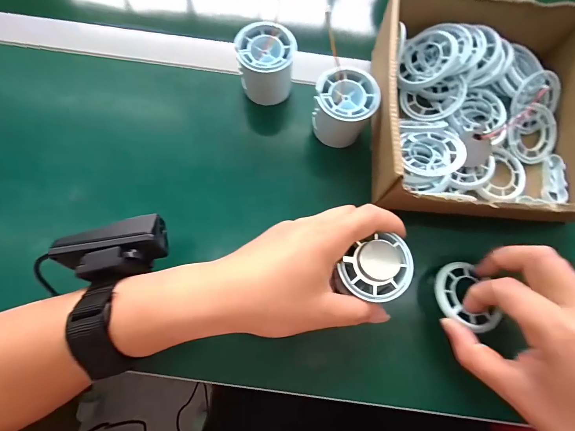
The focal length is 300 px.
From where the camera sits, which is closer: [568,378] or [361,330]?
[568,378]

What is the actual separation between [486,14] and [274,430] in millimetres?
601

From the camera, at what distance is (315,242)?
0.629ft

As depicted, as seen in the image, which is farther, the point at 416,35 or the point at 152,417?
the point at 152,417

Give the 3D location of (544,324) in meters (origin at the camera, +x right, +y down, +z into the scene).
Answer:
(0.158, 0.067, 0.182)

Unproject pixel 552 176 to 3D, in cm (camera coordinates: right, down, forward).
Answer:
(26.2, -3.8, 29.4)

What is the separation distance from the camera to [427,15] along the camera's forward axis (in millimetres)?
286

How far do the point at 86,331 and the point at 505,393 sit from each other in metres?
0.267

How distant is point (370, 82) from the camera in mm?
266

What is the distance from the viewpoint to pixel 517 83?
0.287 meters

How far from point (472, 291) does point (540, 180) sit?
16.3cm

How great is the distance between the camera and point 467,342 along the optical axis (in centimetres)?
21.6

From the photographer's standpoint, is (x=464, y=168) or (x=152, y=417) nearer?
(x=464, y=168)

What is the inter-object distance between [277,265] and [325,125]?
0.550 ft

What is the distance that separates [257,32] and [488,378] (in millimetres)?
338

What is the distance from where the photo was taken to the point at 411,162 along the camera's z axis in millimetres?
261

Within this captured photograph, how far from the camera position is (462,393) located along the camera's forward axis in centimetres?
23.2

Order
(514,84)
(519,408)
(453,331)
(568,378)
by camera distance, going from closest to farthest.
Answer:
1. (568,378)
2. (519,408)
3. (453,331)
4. (514,84)

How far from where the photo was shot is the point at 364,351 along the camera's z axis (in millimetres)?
256

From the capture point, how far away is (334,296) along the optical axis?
0.661 feet

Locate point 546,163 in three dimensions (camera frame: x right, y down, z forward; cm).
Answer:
(25.6, -5.1, 29.3)

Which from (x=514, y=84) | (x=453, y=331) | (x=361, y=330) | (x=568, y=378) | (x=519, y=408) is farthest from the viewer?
(x=514, y=84)

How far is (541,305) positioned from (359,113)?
0.190m
